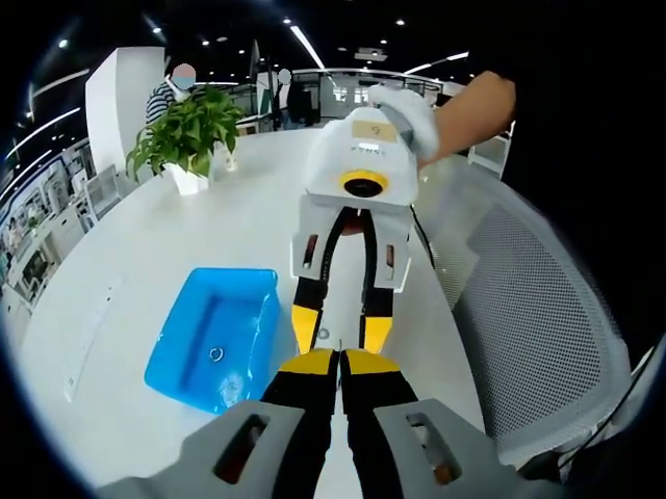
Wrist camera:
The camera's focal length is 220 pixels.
Query: The surface at column 378, row 174 and the surface at column 289, row 143: how much farther off is the second one?
Result: 96 cm
Query: The surface at column 330, row 205 and the surface at column 228, row 348: how much farther off is the second one?
Result: 5 cm
Query: The surface at column 317, row 315 and the surface at column 292, row 192: how much farther off is the second one?
Result: 38 cm
